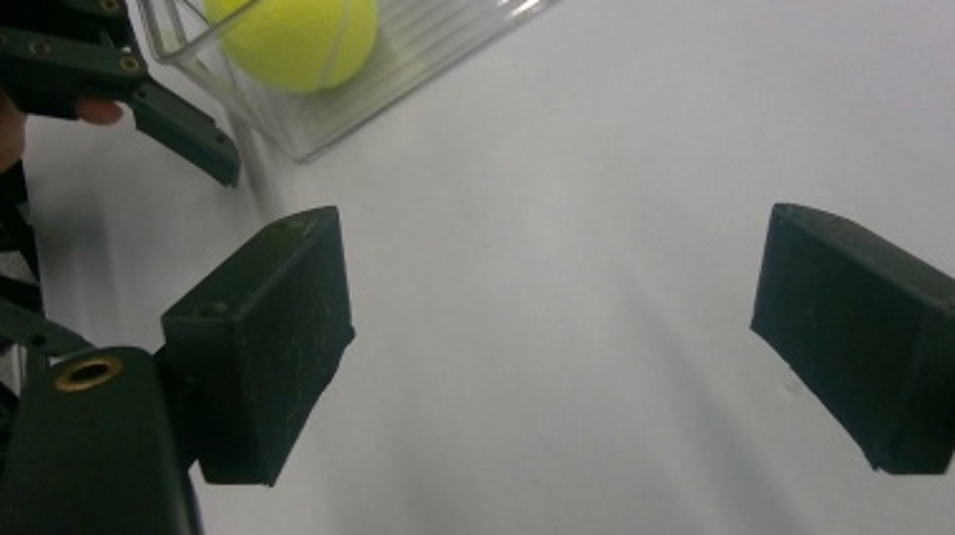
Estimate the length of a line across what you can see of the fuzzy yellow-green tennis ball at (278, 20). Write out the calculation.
Real size ≈ 6.3 cm
Endpoints: (209, 20), (375, 20)
Apparent size = 375 − 209 = 166 px
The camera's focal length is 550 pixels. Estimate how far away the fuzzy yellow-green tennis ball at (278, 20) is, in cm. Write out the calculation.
Distance from the camera = focal length × real size ÷ apparent size = 550 × 6.3 ÷ 166 = 20.9 cm
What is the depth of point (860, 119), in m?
0.183
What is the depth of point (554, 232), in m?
0.199
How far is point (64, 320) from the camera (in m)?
0.255
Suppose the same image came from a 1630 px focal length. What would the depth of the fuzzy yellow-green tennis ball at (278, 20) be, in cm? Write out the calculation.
Distance from the camera = focal length × real size ÷ apparent size = 1630 × 6.3 ÷ 166 = 61.9 cm
